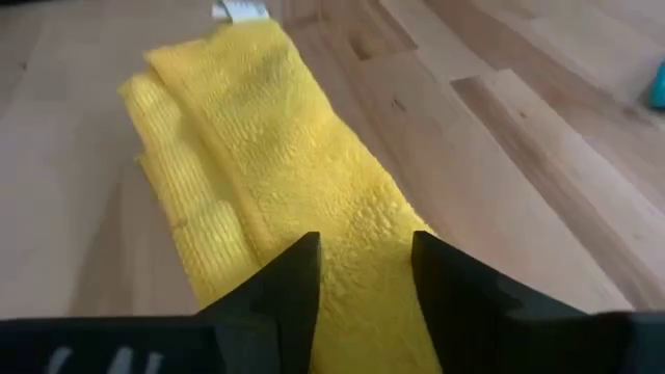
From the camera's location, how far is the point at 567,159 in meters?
0.170

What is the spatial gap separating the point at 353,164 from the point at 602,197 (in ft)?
0.392

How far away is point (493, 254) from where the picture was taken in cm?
14.0

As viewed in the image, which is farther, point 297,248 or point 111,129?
point 111,129

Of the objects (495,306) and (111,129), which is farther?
(111,129)

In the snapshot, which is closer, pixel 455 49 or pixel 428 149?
pixel 428 149

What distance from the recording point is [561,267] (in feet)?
0.445

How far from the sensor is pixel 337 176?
131 mm

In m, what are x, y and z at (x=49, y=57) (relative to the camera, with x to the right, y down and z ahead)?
(-0.208, -0.094, 0.241)

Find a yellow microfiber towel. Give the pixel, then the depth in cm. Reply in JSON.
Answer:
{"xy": [271, 136], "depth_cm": 14.3}

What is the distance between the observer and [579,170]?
16.6 centimetres

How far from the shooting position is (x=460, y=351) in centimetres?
7.4

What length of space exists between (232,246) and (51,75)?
21.7 cm

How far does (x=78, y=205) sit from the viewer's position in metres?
0.161

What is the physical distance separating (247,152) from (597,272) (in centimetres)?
15.0

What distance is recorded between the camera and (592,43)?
0.232 meters

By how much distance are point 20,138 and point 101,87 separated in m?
0.053

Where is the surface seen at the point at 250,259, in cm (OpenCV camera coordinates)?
(-2.9, 2.4, 11.4)
